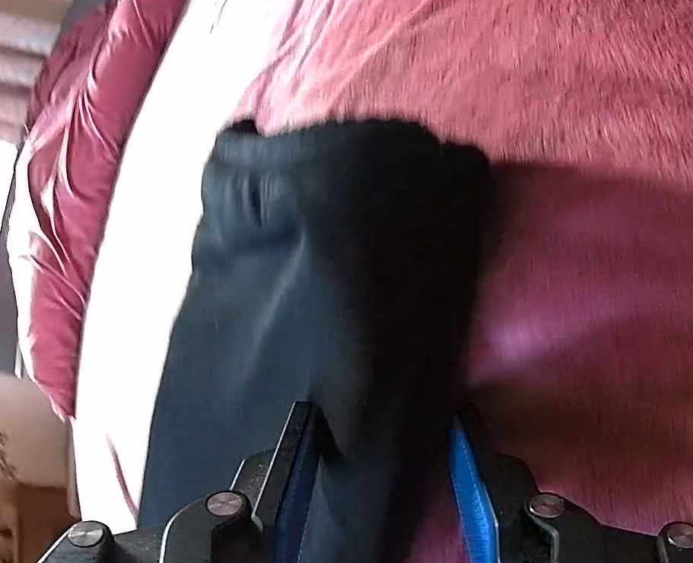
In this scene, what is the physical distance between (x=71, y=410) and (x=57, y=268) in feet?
1.212

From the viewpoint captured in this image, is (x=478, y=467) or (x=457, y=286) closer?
(x=478, y=467)

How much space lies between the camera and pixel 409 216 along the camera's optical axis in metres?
0.127

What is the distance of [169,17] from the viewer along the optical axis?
36.89 inches

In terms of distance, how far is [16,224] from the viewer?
1044 millimetres

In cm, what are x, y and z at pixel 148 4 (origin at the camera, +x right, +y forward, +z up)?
(-48.8, 91.3, 66.6)

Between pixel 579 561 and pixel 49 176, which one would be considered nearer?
pixel 579 561

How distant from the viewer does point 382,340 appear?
0.122 meters

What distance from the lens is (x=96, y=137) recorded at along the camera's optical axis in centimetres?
95.8

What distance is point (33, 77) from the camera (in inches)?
57.63

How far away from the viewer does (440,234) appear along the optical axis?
128 mm

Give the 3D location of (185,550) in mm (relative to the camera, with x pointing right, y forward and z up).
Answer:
(-26, 63, -43)

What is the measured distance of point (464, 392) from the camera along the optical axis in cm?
12.3

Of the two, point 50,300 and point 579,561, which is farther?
point 50,300

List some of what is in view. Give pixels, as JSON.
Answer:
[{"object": "pants", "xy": [323, 247]}]

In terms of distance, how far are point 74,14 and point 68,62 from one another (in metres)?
0.310

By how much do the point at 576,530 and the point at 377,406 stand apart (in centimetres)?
6.3

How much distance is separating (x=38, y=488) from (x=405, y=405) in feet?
7.808
